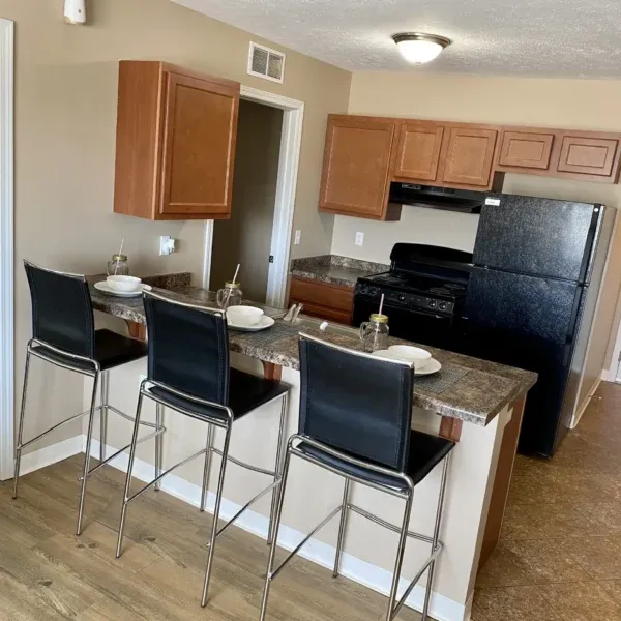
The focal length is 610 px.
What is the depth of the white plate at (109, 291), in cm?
279.5
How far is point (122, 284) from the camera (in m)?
2.814
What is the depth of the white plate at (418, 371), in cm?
220.3
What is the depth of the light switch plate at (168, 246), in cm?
345.1
